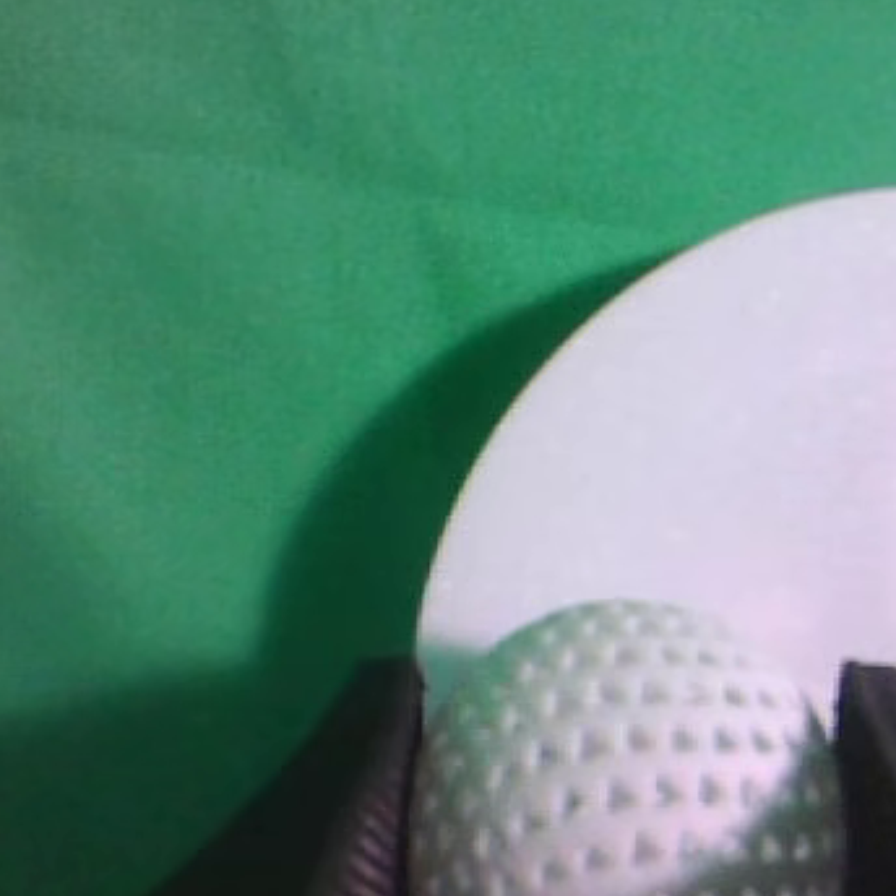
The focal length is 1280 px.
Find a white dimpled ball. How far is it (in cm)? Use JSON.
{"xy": [629, 840], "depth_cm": 9.8}
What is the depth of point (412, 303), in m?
0.168
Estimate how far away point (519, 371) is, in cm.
16.8
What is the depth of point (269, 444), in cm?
16.9
